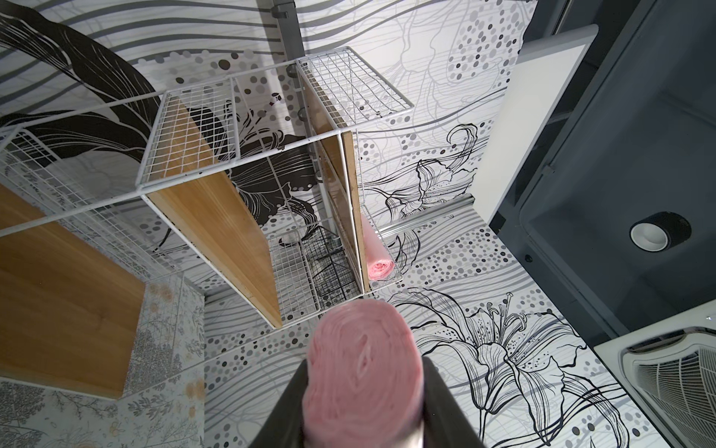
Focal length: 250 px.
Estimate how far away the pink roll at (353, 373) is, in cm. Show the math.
True size: about 3.6 cm
Edge pixels: (308, 373), (423, 373)
Apparent size = 423 - 308 = 115 px
Distance = focal length * true size / apparent size = 250 * 3.6 / 115 = 7.8 cm
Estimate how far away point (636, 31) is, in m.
1.47
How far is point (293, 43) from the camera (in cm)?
37.8
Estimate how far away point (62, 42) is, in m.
0.32
